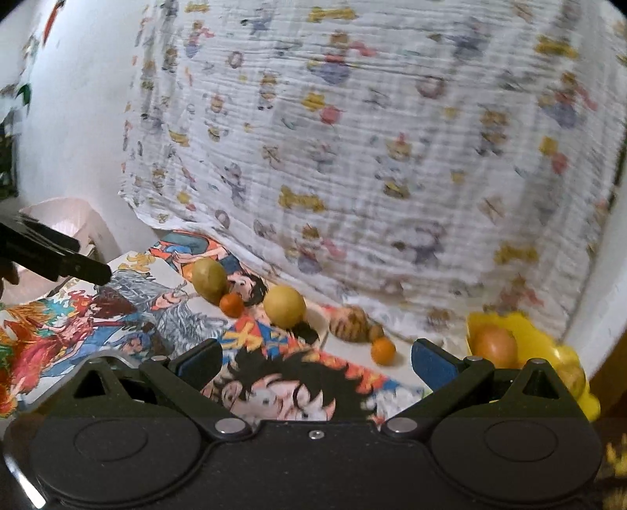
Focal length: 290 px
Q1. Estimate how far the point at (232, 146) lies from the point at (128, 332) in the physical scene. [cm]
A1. 32.2

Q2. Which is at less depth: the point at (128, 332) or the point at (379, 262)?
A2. point at (128, 332)

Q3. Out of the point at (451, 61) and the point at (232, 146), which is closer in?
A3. point at (451, 61)

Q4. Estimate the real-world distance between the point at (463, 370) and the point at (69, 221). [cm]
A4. 128.6

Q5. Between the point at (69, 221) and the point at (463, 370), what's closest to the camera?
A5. point at (463, 370)

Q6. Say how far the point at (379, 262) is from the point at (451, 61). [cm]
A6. 29.4

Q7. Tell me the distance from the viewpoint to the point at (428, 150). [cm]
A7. 32.3

